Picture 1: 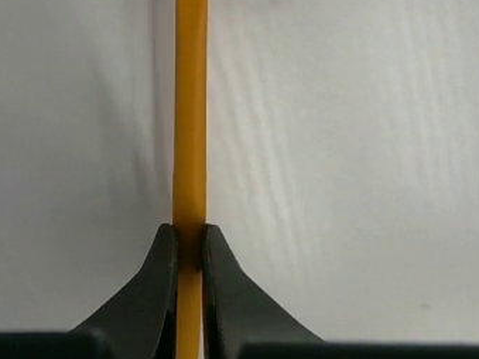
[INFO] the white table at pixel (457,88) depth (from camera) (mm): 168
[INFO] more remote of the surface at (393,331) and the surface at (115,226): surface at (393,331)
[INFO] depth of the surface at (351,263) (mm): 177
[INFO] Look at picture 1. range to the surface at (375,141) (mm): 167
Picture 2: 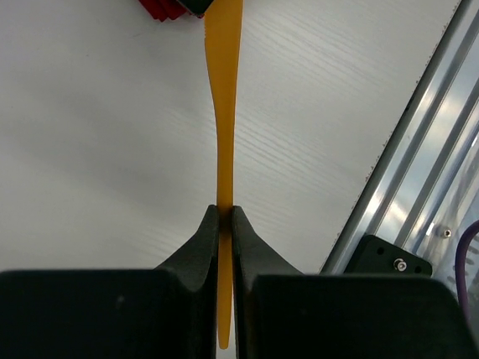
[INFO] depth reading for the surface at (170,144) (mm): 254
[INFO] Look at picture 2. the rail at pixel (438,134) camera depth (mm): 286
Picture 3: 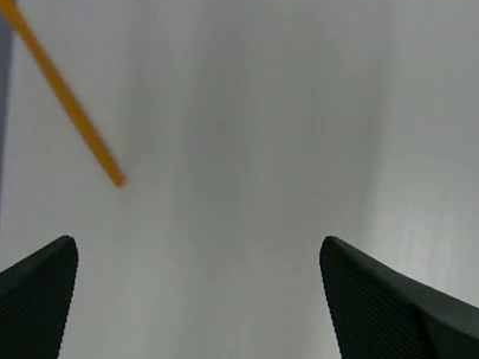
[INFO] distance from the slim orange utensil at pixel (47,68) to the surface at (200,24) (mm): 103
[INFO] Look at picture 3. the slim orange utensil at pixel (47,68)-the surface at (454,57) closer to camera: surface at (454,57)
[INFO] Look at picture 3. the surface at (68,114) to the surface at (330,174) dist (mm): 164
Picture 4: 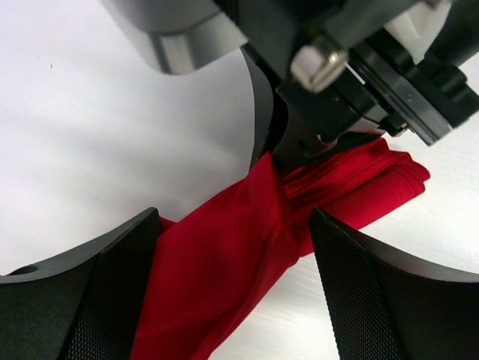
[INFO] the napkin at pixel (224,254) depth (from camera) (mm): 160
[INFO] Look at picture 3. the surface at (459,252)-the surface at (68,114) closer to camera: surface at (459,252)
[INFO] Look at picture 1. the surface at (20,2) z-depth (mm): 132
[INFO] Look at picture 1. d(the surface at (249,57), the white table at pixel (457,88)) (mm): 65
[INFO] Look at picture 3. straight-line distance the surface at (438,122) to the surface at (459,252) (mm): 67
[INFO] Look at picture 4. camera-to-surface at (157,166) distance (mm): 205
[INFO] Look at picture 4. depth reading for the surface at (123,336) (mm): 106
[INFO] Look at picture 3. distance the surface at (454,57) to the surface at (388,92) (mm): 34
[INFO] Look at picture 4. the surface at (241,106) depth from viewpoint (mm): 201
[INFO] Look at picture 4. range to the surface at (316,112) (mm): 76
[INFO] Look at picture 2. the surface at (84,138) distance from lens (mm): 244
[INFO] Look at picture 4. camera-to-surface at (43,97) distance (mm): 208
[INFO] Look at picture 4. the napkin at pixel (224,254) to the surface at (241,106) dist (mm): 100
